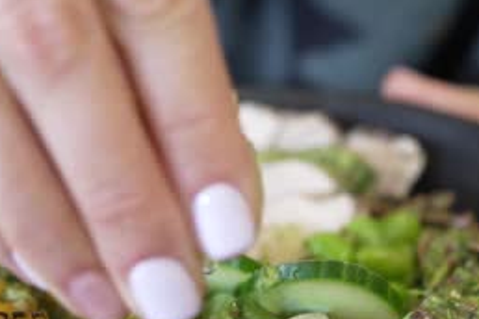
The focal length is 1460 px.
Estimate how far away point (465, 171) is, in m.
0.48
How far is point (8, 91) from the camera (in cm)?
29.1
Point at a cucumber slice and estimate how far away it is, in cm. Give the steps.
Position in the image: (329, 295)
Edges: (244, 286), (403, 310)
Span in pixels = sqrt((403 - 244)^2 + (310 - 286)^2) = 161 px
Physical span ≈ 4.1 cm
Depth = focal length * physical span / span in pixels = 1460 * 4.1 / 161 = 37.2 cm
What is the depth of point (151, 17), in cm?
29.0
